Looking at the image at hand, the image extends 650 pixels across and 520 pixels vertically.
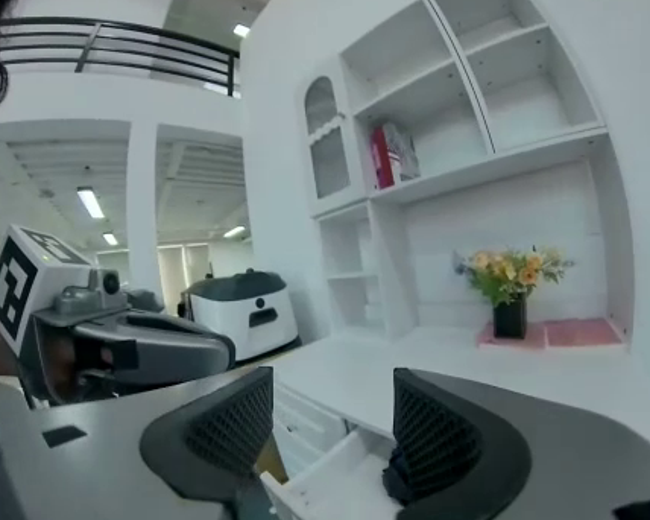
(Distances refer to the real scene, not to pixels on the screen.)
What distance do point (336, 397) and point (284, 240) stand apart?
1194 mm

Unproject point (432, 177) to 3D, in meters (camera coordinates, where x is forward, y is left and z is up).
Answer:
(0.592, -0.304, 0.237)

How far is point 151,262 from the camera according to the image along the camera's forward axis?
1349mm

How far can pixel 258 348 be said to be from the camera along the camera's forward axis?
1.084 m

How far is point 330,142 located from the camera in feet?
2.752

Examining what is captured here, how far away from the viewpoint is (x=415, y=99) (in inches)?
26.08

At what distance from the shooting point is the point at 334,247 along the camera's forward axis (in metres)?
0.989

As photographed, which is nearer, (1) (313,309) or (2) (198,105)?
(1) (313,309)

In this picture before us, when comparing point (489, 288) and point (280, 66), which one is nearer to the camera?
point (489, 288)

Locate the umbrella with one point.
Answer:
(397,479)

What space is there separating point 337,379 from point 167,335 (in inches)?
21.61

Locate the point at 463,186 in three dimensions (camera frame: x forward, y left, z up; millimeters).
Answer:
(704, -486, 259)

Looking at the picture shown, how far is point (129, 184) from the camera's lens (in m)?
1.294

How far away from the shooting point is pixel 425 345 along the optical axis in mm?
683

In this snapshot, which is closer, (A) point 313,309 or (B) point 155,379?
(B) point 155,379

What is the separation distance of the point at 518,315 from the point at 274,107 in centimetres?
189.1

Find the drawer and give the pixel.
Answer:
(319, 504)

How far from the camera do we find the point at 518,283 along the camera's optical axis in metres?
0.458

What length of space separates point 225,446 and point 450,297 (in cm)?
90.3
